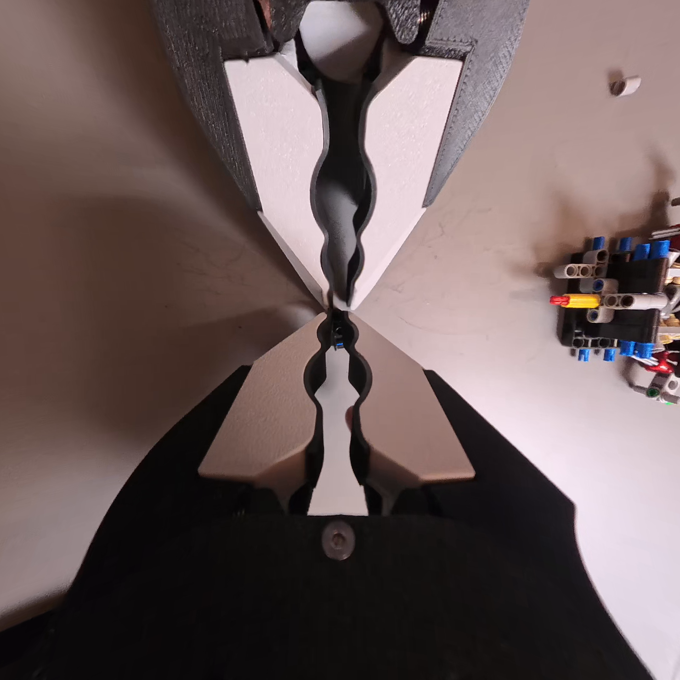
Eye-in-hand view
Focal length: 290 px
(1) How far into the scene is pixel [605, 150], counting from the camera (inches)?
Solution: 6.3
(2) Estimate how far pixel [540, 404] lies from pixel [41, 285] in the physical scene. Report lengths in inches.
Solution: 11.5
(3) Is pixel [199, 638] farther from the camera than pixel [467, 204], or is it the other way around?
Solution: pixel [467, 204]
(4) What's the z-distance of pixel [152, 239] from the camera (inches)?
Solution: 5.9
